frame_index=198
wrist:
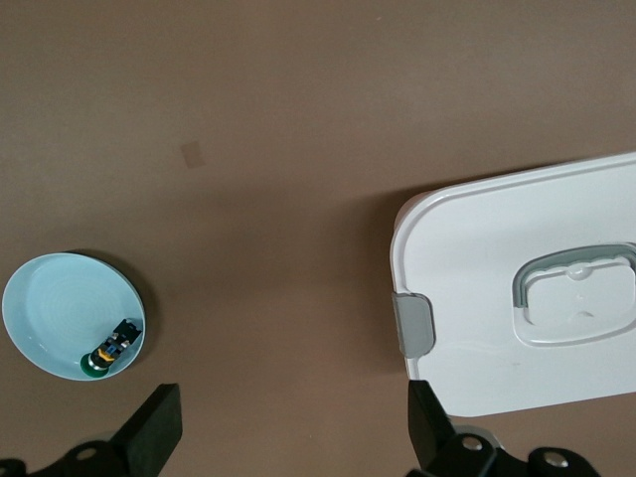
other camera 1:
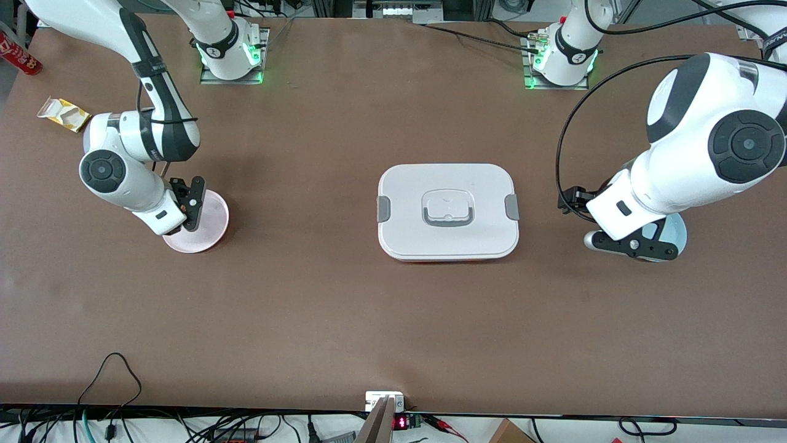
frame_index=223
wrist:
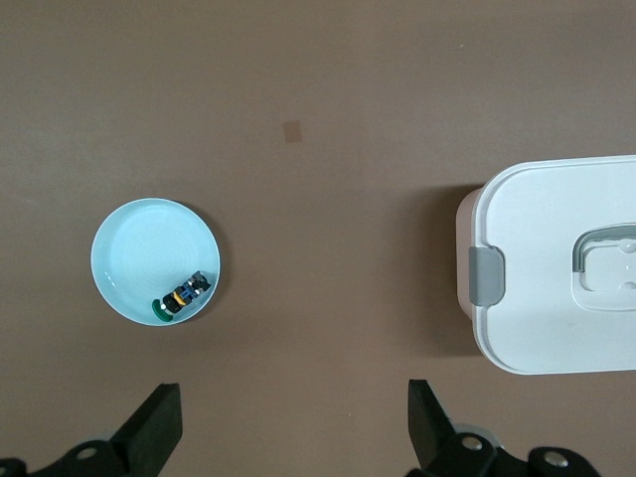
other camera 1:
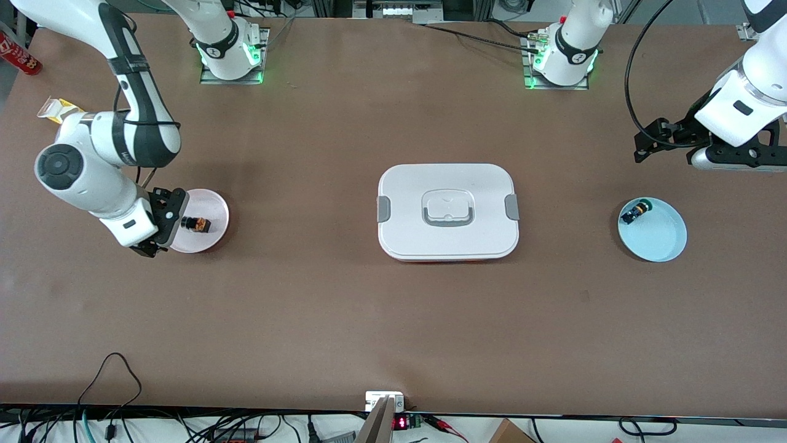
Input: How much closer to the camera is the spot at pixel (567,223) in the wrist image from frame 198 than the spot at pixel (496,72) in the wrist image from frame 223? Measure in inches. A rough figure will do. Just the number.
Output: 8
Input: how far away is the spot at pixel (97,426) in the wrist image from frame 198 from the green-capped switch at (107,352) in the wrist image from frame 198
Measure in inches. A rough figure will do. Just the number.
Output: 6
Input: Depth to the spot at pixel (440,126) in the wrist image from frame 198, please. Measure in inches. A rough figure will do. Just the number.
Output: 18
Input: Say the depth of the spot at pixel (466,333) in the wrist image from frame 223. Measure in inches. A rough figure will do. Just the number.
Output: 23
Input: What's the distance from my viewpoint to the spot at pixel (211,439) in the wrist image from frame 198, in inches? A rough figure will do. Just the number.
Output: 23
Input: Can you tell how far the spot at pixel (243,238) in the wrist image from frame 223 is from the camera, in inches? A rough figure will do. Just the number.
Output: 22
